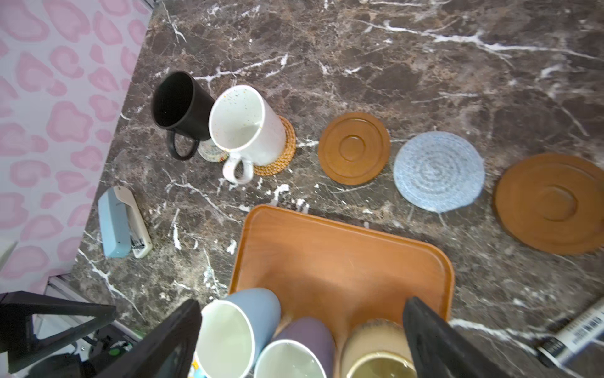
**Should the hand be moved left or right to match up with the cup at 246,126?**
left

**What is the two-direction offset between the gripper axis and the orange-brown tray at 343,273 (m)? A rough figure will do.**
0.06 meters to the right; 0.15 meters down

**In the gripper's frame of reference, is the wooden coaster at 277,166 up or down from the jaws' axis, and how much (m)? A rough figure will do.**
0.04 meters down

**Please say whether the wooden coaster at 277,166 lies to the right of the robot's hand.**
no

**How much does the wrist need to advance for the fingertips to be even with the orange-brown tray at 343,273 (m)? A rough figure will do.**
roughly 0.17 meters

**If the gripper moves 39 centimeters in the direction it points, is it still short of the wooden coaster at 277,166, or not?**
no

